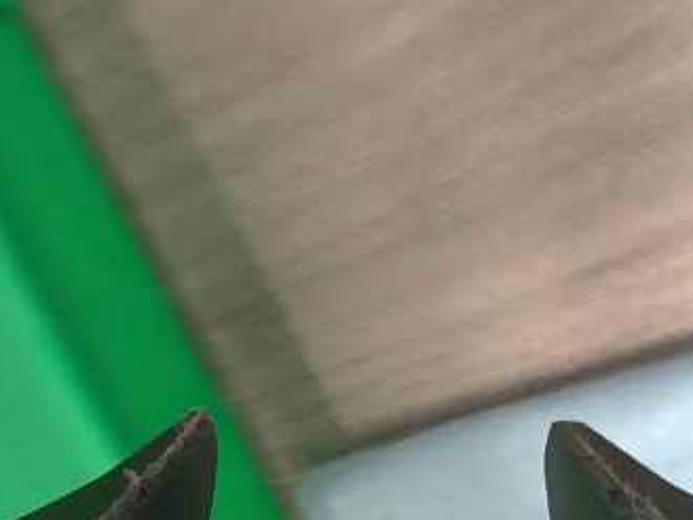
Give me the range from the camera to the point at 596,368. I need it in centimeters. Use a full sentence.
The point at 596,368 has a depth from the camera of 20.5cm.

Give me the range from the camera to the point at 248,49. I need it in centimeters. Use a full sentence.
The point at 248,49 has a depth from the camera of 22.0cm.

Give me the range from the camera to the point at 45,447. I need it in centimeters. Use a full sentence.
The point at 45,447 has a depth from the camera of 27.8cm.

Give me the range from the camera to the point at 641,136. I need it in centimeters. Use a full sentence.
The point at 641,136 has a depth from the camera of 18.9cm.

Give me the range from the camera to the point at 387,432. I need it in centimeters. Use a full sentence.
The point at 387,432 has a depth from the camera of 23.1cm.

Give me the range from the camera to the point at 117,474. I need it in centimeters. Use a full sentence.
The point at 117,474 has a depth from the camera of 11.2cm.

